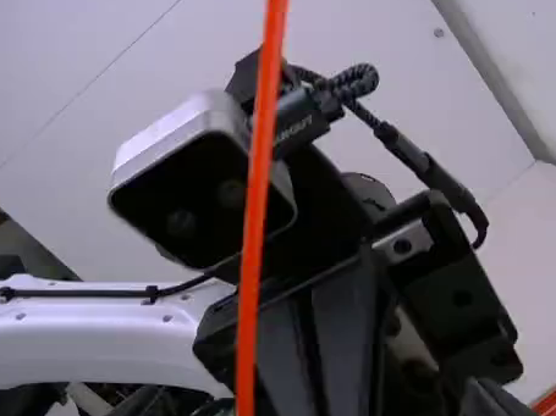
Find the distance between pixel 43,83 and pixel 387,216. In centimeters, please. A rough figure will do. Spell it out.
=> Seventy-six centimetres.
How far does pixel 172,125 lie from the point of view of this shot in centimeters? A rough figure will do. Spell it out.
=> Fourteen centimetres.
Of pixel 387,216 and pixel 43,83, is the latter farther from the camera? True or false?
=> True.
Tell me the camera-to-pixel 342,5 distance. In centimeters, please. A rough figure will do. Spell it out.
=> Seventy-eight centimetres.
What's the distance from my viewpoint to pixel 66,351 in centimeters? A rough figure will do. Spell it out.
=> Thirty centimetres.
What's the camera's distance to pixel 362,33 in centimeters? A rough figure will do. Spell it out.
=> Seventy-nine centimetres.
